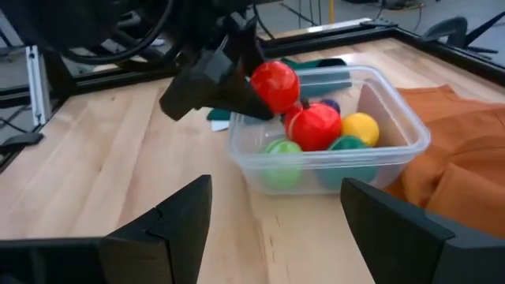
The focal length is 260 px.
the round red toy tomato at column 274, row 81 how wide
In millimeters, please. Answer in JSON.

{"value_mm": 43}

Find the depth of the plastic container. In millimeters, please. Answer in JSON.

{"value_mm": 337}

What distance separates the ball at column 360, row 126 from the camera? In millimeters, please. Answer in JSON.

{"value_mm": 270}

